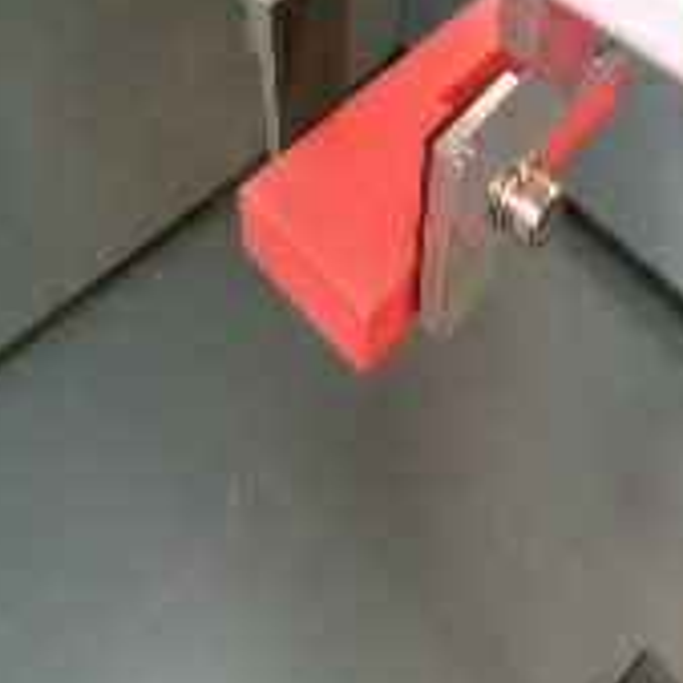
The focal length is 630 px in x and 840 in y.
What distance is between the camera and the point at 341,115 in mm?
150

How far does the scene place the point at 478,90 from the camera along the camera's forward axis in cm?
10.8

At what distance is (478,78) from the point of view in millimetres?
162

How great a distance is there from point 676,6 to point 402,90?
96 mm

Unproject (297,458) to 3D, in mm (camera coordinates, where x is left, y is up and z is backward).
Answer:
(16, -32, -229)

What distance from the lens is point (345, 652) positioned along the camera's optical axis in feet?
0.658

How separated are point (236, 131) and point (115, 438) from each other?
0.112 meters

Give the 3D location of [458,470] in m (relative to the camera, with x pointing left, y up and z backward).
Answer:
(-0.043, -0.035, -0.230)

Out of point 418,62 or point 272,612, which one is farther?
point 272,612

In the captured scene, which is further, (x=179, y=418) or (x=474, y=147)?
(x=179, y=418)

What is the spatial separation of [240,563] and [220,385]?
0.054m

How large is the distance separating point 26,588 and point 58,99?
0.436 ft

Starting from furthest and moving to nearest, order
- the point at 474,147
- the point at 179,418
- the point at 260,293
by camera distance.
the point at 260,293 > the point at 179,418 > the point at 474,147

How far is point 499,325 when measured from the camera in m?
0.259

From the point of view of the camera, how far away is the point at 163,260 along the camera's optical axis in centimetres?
26.5

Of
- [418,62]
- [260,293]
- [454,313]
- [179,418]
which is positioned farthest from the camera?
[260,293]

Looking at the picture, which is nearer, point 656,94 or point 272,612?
point 272,612

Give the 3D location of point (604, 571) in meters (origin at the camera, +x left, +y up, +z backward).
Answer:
(-0.090, -0.059, -0.216)

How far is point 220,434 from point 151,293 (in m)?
0.058

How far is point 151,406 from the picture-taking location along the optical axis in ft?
0.774

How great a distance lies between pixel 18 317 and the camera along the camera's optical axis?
0.236m

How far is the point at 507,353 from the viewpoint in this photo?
0.252 m

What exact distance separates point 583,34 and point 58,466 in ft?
0.657
